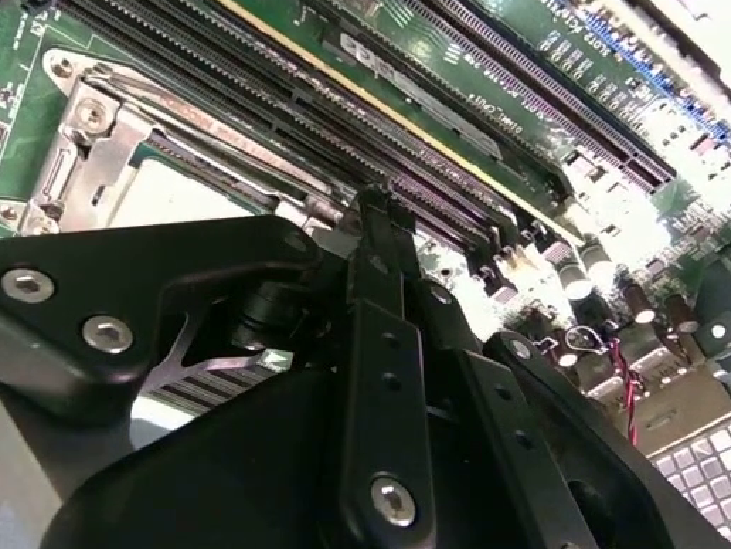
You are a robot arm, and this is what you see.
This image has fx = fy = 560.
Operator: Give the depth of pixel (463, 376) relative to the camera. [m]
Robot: 0.095
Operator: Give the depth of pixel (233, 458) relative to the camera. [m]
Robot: 0.068
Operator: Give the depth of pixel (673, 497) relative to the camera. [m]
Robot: 0.092
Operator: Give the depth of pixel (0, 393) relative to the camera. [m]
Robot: 0.067
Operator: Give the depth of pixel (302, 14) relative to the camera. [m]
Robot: 0.118
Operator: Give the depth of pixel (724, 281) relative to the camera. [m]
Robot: 0.181
